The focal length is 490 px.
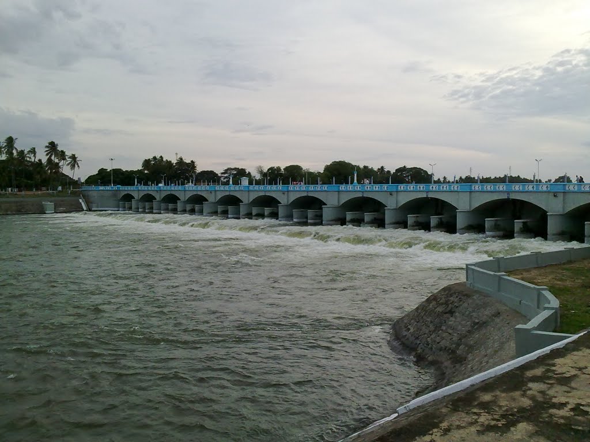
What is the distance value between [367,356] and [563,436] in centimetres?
795

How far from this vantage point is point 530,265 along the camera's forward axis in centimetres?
1811

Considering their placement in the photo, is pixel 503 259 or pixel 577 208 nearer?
pixel 503 259

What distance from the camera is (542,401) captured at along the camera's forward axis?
7.04m

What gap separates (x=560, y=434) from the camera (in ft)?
20.1

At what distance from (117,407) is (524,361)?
865cm

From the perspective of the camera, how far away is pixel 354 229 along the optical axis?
47.4m

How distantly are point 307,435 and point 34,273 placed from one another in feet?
78.5

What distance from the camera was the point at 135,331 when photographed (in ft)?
53.9

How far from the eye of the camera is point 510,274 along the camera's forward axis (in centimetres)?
1700

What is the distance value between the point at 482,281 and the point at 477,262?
155cm

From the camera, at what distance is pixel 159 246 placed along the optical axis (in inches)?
1598

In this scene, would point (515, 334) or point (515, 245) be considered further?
point (515, 245)

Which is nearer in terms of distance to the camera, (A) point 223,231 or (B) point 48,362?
(B) point 48,362

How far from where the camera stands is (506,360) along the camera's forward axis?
1005cm

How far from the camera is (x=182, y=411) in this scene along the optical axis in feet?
36.2

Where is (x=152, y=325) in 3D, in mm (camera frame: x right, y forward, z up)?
(-4950, 17078, -3630)

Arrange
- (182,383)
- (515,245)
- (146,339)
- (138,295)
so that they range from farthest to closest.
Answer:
(515,245), (138,295), (146,339), (182,383)

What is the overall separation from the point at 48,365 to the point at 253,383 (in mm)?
5874

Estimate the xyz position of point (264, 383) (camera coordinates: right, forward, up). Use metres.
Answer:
(-0.77, 12.30, -4.07)

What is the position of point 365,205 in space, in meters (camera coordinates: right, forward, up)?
(8.53, 59.47, 1.85)

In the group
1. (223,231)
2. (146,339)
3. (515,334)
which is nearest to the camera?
(515,334)

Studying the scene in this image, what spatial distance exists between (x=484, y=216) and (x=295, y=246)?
56.7 ft
